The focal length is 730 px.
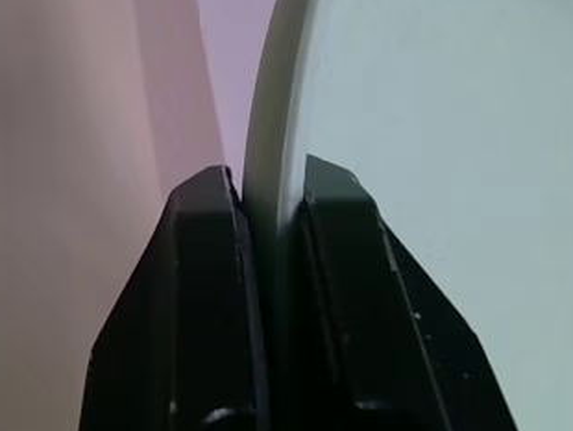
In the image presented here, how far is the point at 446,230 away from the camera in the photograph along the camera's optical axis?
0.138 m

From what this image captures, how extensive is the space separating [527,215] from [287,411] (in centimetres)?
10.1

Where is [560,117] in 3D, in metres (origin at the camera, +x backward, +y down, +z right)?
(-0.170, -0.022, 0.060)

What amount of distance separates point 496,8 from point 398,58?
0.117ft

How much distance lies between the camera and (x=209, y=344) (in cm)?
6.4

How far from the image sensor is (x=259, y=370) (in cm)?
6.4

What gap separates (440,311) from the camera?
0.234ft

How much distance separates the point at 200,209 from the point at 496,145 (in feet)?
0.302

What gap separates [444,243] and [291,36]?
0.068 metres

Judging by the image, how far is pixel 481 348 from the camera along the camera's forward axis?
2.76 inches

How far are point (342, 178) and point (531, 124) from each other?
3.66 inches

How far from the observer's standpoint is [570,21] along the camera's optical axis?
0.567 ft

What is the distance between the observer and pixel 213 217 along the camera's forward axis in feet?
0.243

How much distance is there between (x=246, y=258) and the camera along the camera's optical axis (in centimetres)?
7.3

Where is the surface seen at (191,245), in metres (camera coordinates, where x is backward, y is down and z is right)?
(-0.071, 0.003, -0.009)

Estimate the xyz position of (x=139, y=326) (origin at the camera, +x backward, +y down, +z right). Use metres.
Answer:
(-0.067, 0.010, -0.014)

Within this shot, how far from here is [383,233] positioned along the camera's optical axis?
0.075m
